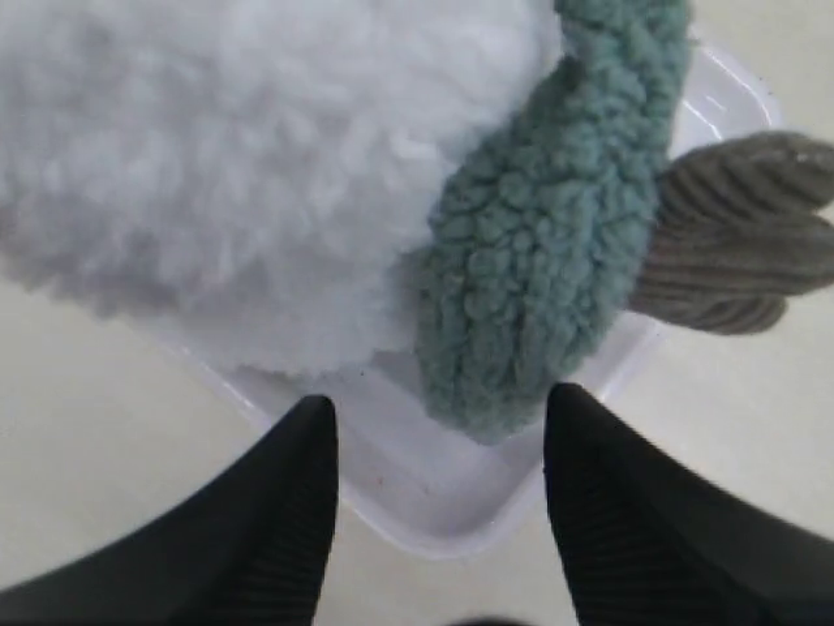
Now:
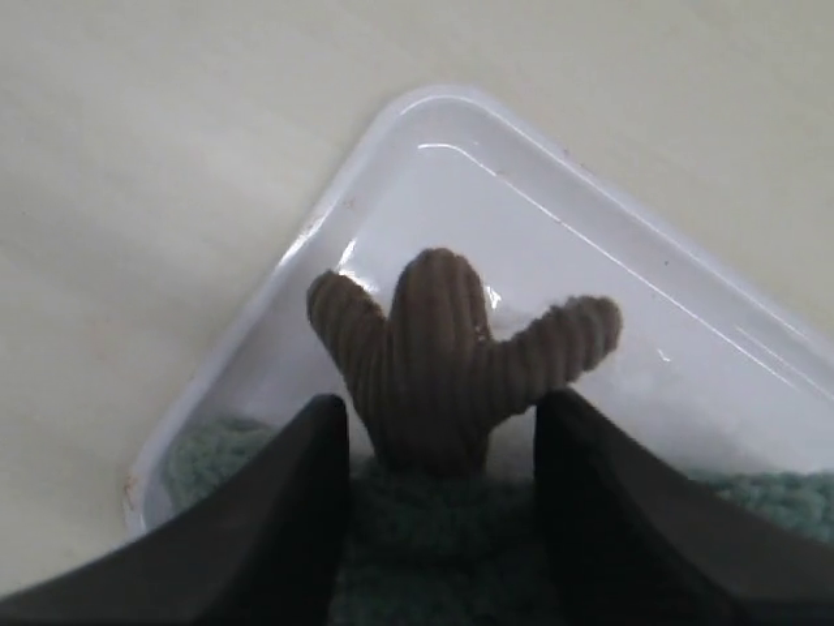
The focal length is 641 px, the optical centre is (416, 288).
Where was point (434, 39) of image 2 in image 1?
out of view
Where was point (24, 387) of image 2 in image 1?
out of view
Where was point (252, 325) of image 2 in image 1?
out of view
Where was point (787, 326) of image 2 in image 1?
out of view
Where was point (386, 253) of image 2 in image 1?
out of view
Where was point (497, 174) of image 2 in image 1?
out of view
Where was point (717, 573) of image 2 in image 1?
on the gripper
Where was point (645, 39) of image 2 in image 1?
out of view
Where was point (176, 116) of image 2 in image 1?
out of view
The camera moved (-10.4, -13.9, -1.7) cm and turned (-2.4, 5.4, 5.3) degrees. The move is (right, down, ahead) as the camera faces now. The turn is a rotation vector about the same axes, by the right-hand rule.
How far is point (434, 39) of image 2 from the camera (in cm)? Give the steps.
Match in image 1: out of view, so can't triangulate
Depth ≈ 23.0 cm
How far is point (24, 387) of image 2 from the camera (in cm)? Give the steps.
Match in image 1: out of view, so can't triangulate
Depth ≈ 21.0 cm
